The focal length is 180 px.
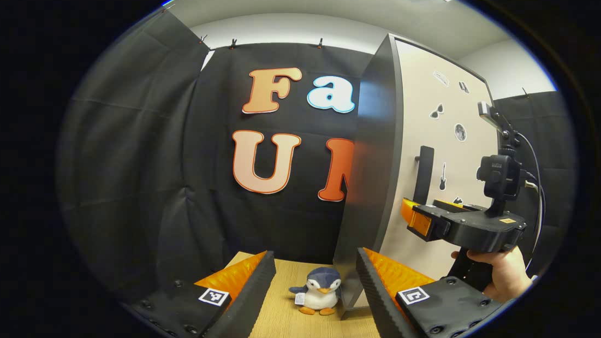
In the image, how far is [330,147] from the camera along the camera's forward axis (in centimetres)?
70.1

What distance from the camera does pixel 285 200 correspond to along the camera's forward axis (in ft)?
2.388

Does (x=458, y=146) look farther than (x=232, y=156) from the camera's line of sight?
No

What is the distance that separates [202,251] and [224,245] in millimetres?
140

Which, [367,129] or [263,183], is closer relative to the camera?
[367,129]

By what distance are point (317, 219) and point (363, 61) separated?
971 millimetres

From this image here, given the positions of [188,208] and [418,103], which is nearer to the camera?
[418,103]

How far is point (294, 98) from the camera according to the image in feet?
2.462

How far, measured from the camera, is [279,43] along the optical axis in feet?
2.525

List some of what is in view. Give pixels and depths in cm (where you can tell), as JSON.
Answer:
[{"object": "dark cabinet", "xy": [372, 166], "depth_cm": 37.5}, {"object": "small penguin plush", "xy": [317, 297], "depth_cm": 37.2}, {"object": "handle", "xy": [423, 174], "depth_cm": 23.1}, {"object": "wooden table", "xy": [287, 330]}]

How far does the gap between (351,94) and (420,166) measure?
650 millimetres

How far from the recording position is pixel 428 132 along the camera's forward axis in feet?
0.830

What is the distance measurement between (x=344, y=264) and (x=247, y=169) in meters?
0.571

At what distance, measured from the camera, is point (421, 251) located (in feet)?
0.850

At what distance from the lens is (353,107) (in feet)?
2.413

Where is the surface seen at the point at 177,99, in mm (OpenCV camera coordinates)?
(-605, -386, 627)

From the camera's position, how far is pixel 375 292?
0.242ft

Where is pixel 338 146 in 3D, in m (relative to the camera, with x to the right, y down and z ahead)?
(0.155, -0.107, 0.695)
